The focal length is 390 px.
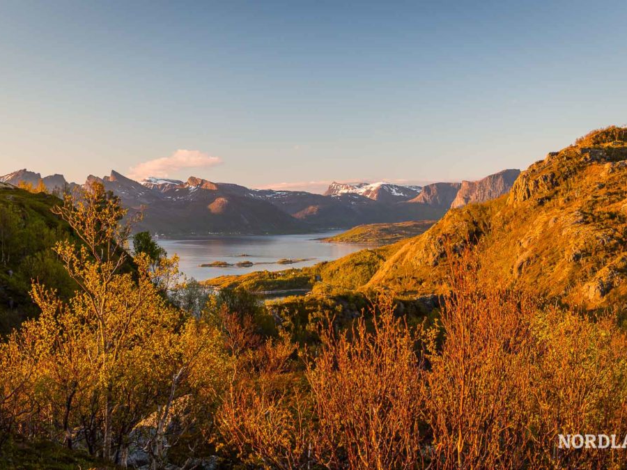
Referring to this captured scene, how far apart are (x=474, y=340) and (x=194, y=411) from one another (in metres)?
23.2

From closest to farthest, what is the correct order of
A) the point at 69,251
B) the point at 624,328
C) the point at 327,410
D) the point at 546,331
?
the point at 327,410 < the point at 69,251 < the point at 546,331 < the point at 624,328

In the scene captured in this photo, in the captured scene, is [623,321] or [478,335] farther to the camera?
[623,321]

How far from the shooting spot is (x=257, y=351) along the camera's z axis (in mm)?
57567

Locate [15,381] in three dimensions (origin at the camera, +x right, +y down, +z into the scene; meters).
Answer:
(-20.67, 10.20, 27.05)

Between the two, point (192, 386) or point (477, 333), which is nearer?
point (477, 333)

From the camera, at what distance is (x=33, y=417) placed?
30463mm

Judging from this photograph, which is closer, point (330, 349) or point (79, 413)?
point (330, 349)

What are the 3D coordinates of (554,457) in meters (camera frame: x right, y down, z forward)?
(7.21, 6.68, 11.64)

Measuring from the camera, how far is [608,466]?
50.9 feet

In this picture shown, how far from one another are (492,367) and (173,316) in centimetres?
2603

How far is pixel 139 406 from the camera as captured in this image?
26014 mm

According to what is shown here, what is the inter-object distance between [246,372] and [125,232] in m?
30.8

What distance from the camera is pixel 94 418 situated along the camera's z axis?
2739cm

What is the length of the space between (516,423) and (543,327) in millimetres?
30467

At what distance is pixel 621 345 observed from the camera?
122ft

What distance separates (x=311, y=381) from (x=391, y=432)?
286cm

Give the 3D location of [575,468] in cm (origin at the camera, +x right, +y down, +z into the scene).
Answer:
(725, 647, 1077)

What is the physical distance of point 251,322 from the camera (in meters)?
69.9

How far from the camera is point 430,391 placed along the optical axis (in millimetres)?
10470

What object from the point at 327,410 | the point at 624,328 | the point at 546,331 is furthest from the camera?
the point at 624,328

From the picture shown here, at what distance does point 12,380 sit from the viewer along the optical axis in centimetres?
2739

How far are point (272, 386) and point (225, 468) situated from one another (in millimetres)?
15210
